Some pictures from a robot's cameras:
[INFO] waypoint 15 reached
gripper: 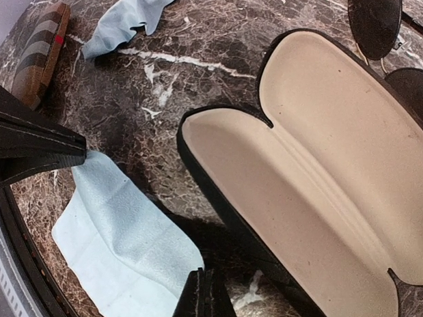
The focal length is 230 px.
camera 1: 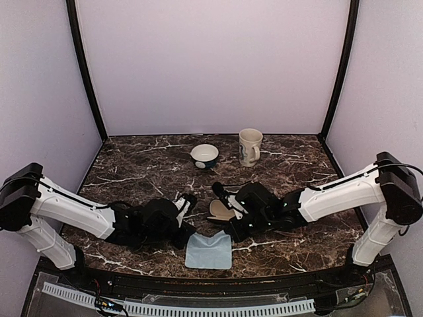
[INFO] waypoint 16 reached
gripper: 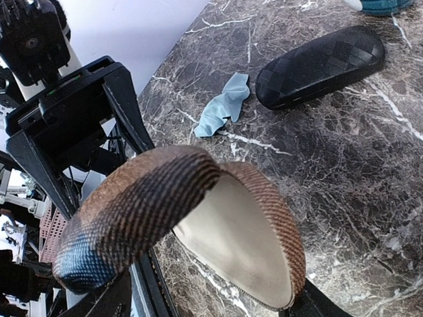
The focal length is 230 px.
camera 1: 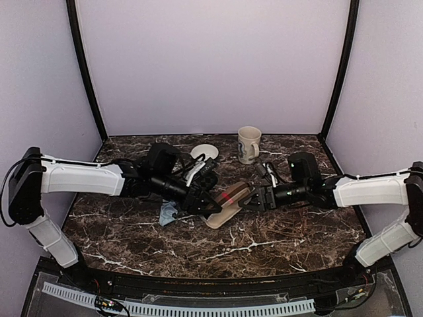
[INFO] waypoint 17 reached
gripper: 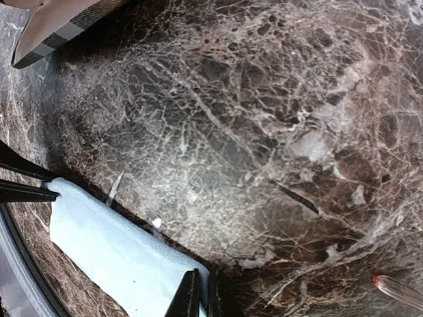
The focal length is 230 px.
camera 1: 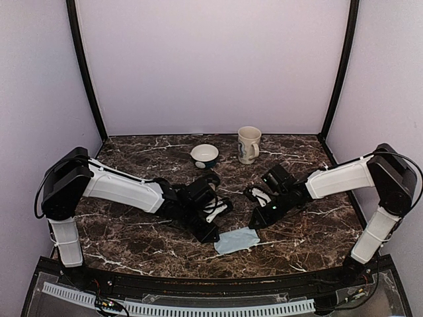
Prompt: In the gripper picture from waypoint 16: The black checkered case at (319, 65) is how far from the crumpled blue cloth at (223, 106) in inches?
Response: Approx. 5.6 inches.

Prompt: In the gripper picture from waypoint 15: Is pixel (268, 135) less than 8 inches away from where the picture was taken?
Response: Yes.

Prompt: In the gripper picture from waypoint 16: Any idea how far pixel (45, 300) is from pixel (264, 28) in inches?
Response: Approx. 45.2 inches.

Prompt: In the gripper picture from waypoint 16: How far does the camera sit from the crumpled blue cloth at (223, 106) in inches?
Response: Approx. 12.4 inches.

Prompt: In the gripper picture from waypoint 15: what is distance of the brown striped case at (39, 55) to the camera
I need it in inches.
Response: Approx. 7.3 inches.

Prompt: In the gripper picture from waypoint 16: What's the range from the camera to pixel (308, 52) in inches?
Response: Approx. 8.7 inches.

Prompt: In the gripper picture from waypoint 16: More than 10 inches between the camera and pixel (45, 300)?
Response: Yes.

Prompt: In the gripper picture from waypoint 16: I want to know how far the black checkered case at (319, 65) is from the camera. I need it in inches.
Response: Approx. 8.3 inches.

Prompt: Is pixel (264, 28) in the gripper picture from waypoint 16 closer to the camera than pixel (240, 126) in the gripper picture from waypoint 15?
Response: No.

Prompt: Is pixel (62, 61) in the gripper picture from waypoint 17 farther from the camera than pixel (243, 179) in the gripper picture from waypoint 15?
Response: Yes.

